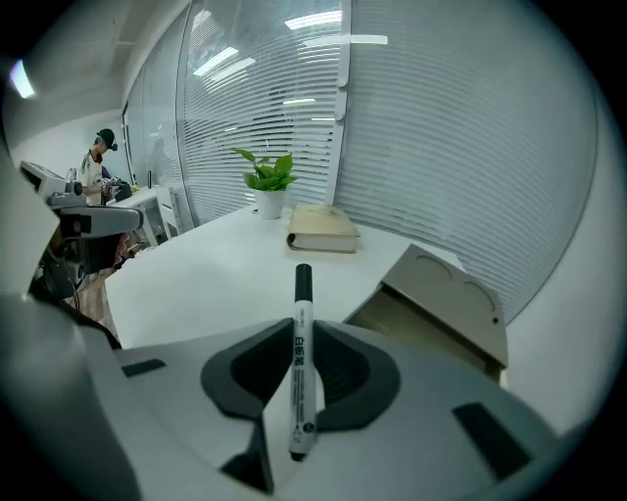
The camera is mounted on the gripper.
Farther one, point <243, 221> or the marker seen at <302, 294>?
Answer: point <243, 221>
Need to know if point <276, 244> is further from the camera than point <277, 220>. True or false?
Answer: false
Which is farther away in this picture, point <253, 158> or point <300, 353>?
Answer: point <253, 158>
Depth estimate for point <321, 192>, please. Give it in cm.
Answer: 51.3cm
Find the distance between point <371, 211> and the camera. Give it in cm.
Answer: 47.5cm
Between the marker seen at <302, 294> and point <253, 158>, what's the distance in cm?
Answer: 41.6cm
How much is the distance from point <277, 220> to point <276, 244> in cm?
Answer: 14.1cm
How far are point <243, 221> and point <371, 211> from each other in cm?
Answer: 42.8cm
